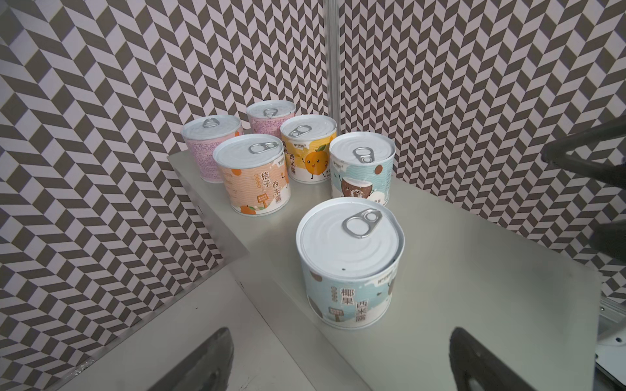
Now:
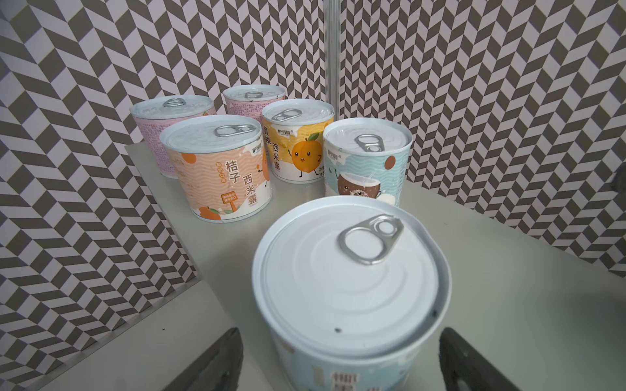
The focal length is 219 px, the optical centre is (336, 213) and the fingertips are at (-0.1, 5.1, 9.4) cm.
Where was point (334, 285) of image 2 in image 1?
[340, 249]
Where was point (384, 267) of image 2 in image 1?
[369, 239]
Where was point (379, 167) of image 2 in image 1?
[371, 173]
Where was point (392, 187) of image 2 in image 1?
[381, 186]
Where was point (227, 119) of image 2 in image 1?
[256, 137]
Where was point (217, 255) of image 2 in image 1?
[257, 239]
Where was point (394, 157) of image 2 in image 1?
[381, 165]
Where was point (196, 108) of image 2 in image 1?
[229, 127]
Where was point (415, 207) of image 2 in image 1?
[401, 200]
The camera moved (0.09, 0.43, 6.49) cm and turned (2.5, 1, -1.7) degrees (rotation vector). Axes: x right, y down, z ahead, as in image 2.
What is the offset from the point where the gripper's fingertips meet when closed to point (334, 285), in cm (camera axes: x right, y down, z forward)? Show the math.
Match in image 1: (340, 249)
Lens distortion: small
Without the rotation = (340, 249) rotated by (-2.5, -1, 1.7) degrees = (335, 259)
Shift in y = 259 - 285 = -26 px
Pixels from centre = 259 - 213 = 46 px
Depth = (focal length × move down - pixels from centre × move ahead) / shift = (219 × 0.43 - 46 × 6.49) / (-26) = (94.17 - 298.54) / (-26) = -204.37 / (-26) = 7.9 cm
Right of the camera ≈ -0.1 cm
Down from the camera ≈ 2.4 cm
From the fingertips = (right, down, depth) - fingertips = (-0.1, 2.4, 7.9) - (-0.1, 5.1, 9.4) = (0.0, -2.7, -1.5) cm
If I closed now, would that point be between the fingertips? no
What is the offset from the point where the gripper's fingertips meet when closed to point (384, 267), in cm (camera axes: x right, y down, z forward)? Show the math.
Match in image 1: (369, 239)
Lens distortion: small
Without the rotation = (369, 239) rotated by (-2.5, -1, 1.7) degrees = (364, 250)
Shift in x = 364 - 384 = -20 px
Pixels from centre = 364 - 336 = 28 px
Depth = (focal length × move right - pixels from centre × move ahead) / shift = (219 × 0.09 - 28 × 6.49) / (-20) = (19.71 - 181.72) / (-20) = -162.01 / (-20) = 8.1 cm
Right of the camera = (x - centre x) × depth / focal length = (384 - 336) × 8.1 / 219 = 1.8 cm
Down from the camera = (y - centre y) × depth / focal length = (267 - 213) × 8.1 / 219 = 2.0 cm
From the fingertips = (right, down, depth) - fingertips = (1.8, 2.0, 8.1) - (-0.1, 5.1, 9.4) = (1.9, -3.1, -1.3) cm
If I closed now, would that point be between the fingertips? no
